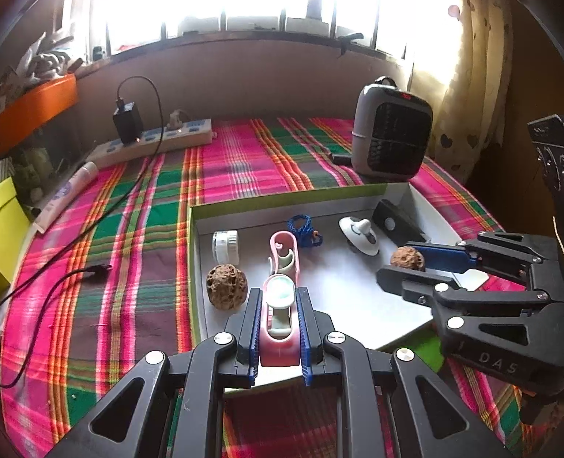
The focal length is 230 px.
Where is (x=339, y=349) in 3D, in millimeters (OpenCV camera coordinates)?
(21, 43, 71)

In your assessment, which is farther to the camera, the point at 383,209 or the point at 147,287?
the point at 383,209

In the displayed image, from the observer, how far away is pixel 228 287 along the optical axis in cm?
13.8

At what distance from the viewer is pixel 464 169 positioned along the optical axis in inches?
25.73

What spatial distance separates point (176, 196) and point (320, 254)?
0.581 ft

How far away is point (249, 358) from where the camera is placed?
7.1cm

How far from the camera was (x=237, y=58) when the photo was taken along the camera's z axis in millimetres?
398

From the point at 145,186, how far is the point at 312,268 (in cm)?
23.9

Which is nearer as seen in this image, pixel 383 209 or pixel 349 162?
pixel 383 209

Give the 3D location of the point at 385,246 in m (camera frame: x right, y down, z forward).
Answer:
(0.102, 0.016, 0.207)

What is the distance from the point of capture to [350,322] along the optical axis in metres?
0.151

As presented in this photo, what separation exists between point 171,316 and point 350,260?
0.155 metres

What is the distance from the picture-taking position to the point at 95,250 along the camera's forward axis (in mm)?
179

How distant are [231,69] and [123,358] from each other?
54.5 centimetres

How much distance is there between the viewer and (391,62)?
1.611ft

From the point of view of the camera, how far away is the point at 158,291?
158mm

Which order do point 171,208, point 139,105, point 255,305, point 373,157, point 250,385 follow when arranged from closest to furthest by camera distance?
point 250,385 < point 255,305 < point 171,208 < point 373,157 < point 139,105

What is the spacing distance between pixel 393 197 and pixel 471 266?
0.148 meters

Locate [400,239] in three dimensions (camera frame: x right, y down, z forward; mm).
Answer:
(117, 10, 202)

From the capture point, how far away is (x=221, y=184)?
26.5 cm

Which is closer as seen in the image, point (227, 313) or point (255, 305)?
point (255, 305)

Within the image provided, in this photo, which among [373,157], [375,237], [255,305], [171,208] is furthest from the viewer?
[373,157]

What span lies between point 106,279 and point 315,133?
0.418 m
